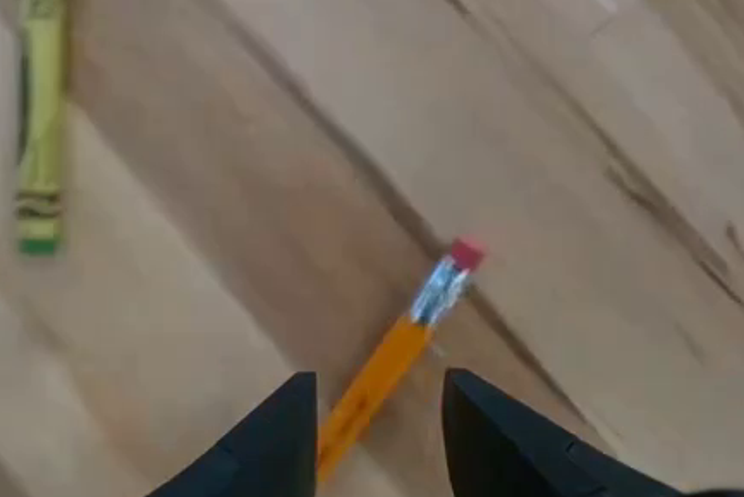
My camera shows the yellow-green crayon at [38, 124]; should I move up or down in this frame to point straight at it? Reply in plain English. To face the yellow-green crayon at [38, 124] head-on, the arm should shift in its camera frame up.
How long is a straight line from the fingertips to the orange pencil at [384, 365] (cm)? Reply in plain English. The distance from the fingertips to the orange pencil at [384, 365] is 1.4 centimeters.
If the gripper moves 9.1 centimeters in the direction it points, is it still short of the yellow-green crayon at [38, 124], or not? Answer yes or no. no
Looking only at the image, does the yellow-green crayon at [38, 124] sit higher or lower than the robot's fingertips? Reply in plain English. In the image, the yellow-green crayon at [38, 124] appears higher than the robot's fingertips.
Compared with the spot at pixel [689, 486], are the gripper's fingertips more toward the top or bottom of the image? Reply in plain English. The gripper's fingertips are closer to the top edge than the spot at pixel [689, 486].
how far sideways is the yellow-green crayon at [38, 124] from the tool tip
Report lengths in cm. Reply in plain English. Relative to the jaws, the side-to-side position of the yellow-green crayon at [38, 124] is 7.8 centimeters to the left.
